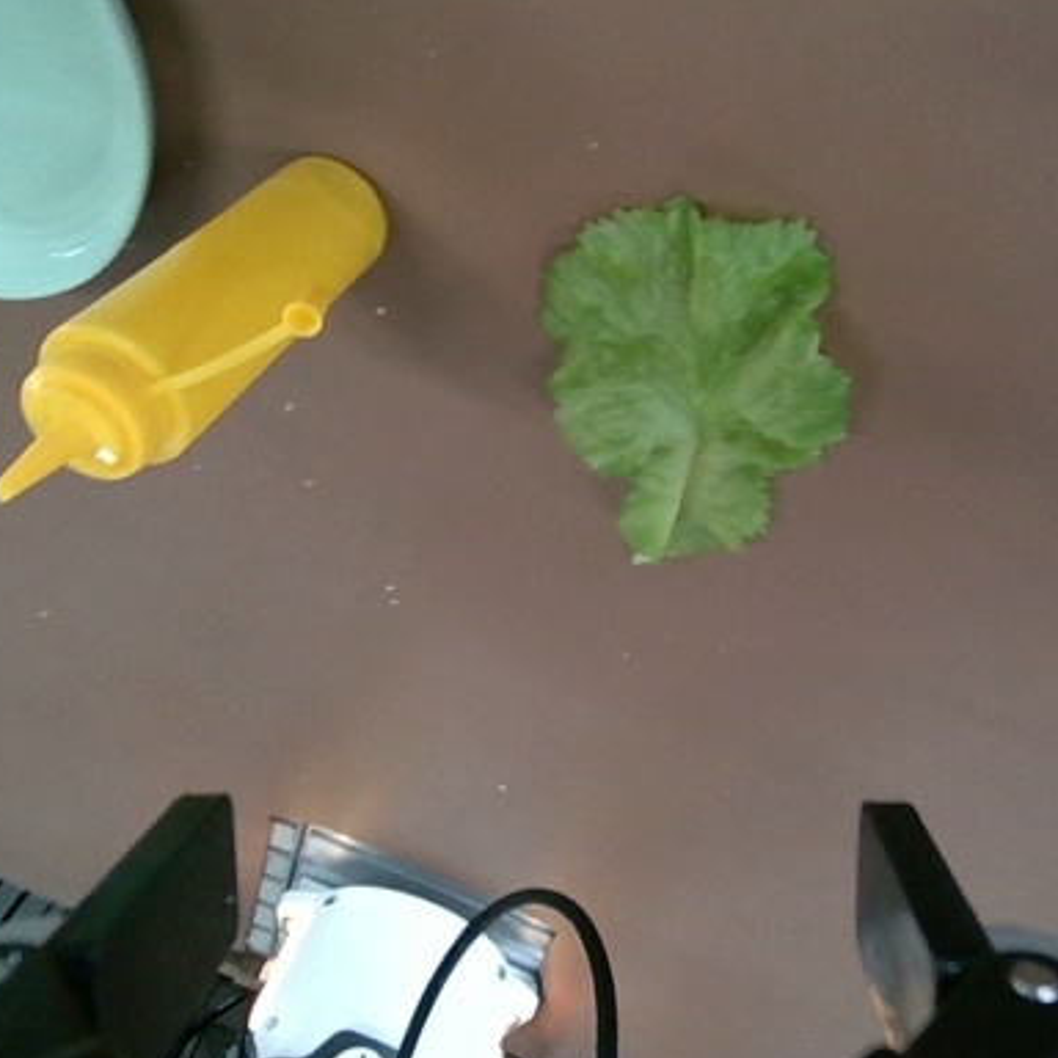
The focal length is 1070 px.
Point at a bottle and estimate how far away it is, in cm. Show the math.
Position in the image: (158, 356)
Opposite edges: (135, 275), (226, 406)
Size in pixels = √((226 − 135)² + (406 − 275)²) = 160 px
Physical size ≈ 4.6 cm
Distance from the camera = focal length × physical size / size in pixels = 1070 × 4.6 / 160 = 30.8 cm
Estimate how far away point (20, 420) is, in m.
0.524
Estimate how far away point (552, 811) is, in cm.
60.2
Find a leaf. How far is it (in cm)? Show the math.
Position in the image: (695, 389)
Opposite edges: (559, 400), (819, 353)
Size in pixels = √((819 − 559)² + (400 − 353)²) = 264 px
Physical size ≈ 10.2 cm
Distance from the camera = focal length × physical size / size in pixels = 1070 × 10.2 / 264 = 41.3 cm
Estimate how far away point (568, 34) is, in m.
0.350
